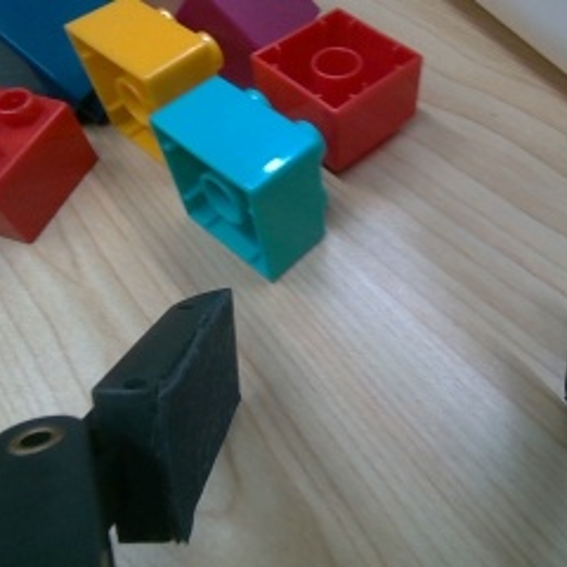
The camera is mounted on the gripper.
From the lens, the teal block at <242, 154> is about 3.9in away.
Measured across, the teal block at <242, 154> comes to 1.7in.
